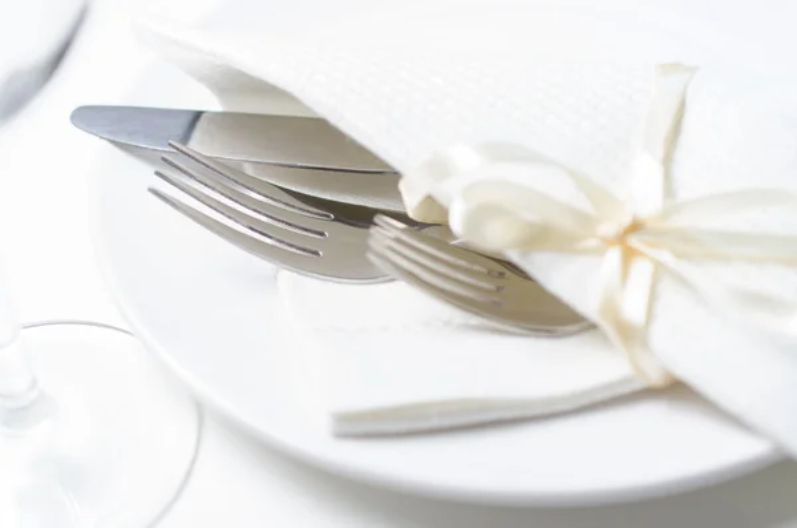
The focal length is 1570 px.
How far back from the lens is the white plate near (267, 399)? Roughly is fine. Its depth is about 15 in.
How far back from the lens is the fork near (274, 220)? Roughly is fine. Its depth is about 16 in.
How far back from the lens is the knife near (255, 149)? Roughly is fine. Its depth is about 17 in.
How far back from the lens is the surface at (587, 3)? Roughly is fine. Its depth is about 19 in.
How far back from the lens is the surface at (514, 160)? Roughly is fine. Its depth is about 15 in.
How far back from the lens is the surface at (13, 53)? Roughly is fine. Its depth is about 21 in.
